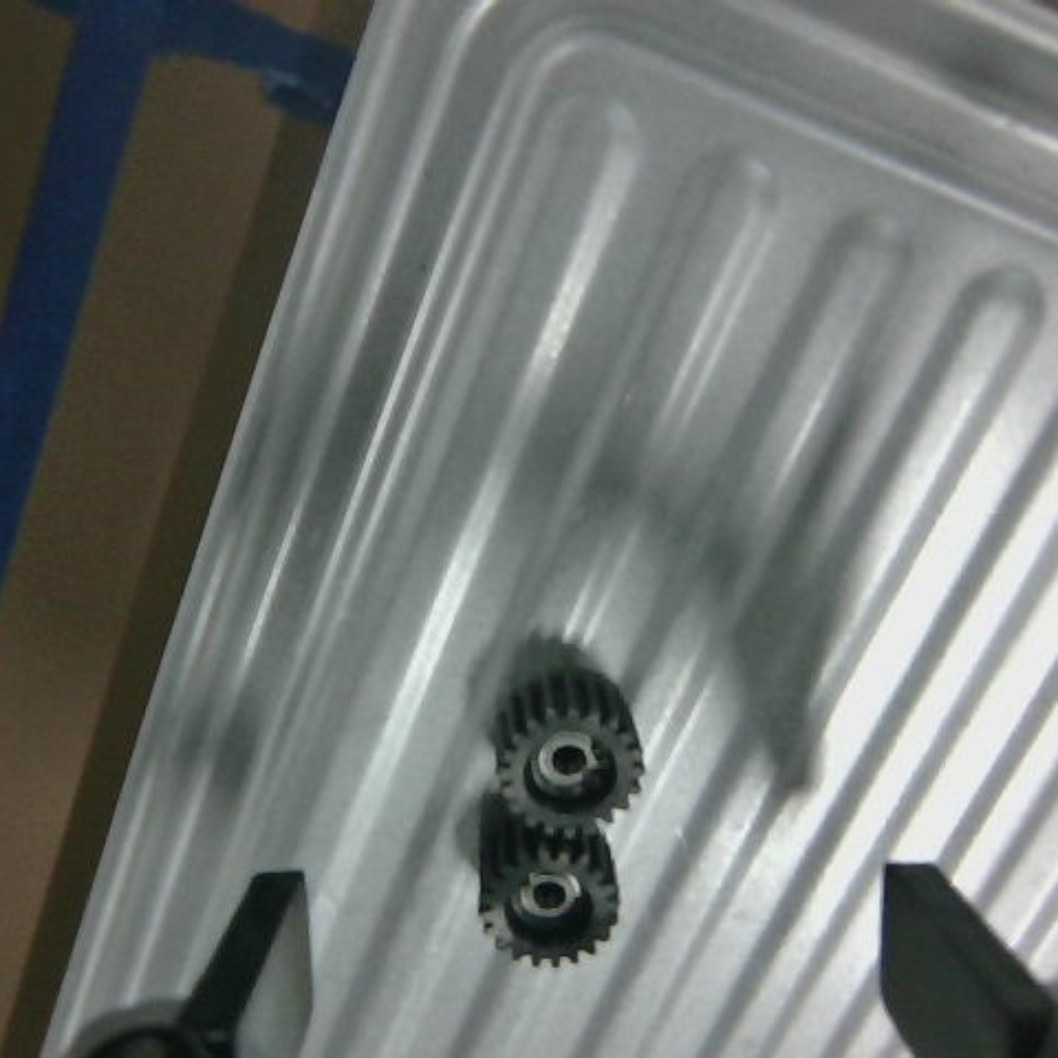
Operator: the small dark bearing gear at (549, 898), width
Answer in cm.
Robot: 2.1 centimetres, roughly.
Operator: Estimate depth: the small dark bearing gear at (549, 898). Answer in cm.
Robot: I'd say 16.0 centimetres.
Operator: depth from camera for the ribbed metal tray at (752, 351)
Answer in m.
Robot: I'd estimate 0.140 metres.
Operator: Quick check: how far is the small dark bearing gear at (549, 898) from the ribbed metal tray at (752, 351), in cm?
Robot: ~8.9 centimetres
